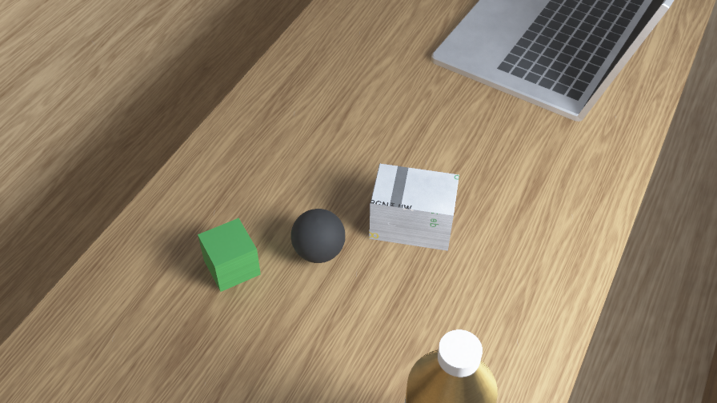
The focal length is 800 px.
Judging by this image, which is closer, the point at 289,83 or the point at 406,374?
the point at 406,374

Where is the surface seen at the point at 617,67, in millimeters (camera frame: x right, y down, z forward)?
(290, -150, 893)

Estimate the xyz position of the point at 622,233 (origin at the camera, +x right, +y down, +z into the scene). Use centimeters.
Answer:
(28.8, 3.4, 87.1)

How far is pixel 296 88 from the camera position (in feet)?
3.33

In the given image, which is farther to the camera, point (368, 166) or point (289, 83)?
point (289, 83)

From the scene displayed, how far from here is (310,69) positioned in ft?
3.41

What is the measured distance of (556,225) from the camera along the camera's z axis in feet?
2.88

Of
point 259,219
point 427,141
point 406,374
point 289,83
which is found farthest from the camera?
point 289,83

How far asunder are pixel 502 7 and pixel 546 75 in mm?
147

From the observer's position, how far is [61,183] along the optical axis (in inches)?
45.52

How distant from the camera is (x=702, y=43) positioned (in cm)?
230.1

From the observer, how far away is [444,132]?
96.7 centimetres

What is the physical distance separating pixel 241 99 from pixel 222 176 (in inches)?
5.07

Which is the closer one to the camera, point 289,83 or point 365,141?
point 365,141

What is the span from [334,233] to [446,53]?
0.35 meters

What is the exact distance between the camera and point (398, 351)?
77.6cm

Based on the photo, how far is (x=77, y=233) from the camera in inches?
48.63

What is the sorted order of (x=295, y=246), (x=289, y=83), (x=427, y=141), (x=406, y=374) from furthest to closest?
(x=289, y=83), (x=427, y=141), (x=295, y=246), (x=406, y=374)

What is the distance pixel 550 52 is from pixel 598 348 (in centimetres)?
83.8

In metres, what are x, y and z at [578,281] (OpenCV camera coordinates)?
(0.229, 0.083, 0.830)

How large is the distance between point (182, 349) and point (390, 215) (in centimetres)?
24.8

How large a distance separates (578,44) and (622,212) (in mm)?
275

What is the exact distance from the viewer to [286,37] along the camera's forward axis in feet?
3.54
